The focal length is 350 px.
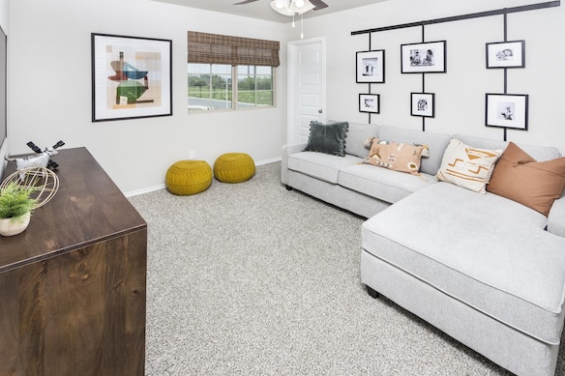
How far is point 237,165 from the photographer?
4821 mm

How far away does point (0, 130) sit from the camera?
2050mm

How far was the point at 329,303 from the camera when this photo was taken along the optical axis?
2307 mm

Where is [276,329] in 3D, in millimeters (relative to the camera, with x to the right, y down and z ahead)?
(-38, 826, 2049)

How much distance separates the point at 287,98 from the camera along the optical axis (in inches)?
231

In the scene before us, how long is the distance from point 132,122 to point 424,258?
12.1 feet

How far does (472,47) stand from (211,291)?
344 centimetres

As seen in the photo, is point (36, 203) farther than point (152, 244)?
No

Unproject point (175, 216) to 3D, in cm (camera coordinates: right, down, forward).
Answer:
(-114, 31, 370)

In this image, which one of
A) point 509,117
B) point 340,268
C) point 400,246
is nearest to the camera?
point 400,246

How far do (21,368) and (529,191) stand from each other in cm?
315

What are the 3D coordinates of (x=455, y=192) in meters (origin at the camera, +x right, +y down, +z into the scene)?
(1.43, 0.04, 2.92)

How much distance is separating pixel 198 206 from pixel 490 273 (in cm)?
303

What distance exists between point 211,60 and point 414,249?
3.92m

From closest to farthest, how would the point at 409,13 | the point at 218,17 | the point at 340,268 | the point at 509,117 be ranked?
the point at 340,268
the point at 509,117
the point at 409,13
the point at 218,17

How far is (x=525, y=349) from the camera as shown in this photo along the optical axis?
1.62 m

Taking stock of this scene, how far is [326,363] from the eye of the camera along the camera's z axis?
1.80 meters

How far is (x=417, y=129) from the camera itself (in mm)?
4197

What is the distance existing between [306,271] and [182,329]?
40.7 inches

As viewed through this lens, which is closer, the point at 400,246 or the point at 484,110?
the point at 400,246

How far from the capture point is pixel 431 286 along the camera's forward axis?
6.46 feet

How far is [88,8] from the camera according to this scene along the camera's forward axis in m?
3.68

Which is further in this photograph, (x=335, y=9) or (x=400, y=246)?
(x=335, y=9)
